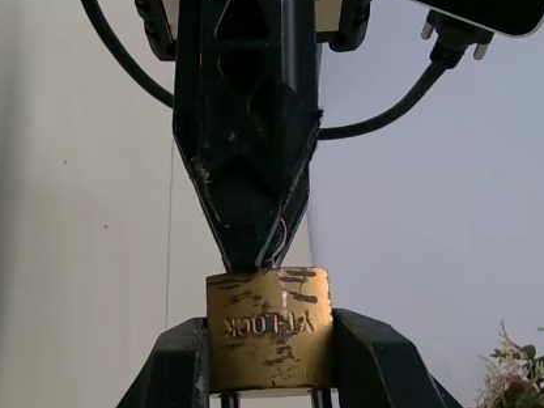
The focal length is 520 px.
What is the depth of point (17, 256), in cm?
24.6
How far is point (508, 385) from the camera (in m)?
0.557
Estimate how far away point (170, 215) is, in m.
0.395
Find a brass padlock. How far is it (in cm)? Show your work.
Location: (268, 317)
Endpoints: (267, 269), (273, 394)
Size in pixels = sqrt((273 - 267)^2 + (394 - 269)^2) = 125 px
Actual size: about 2.2 cm
Distance = focal length * actual size / size in pixels = 520 * 2.2 / 125 = 9.2 cm
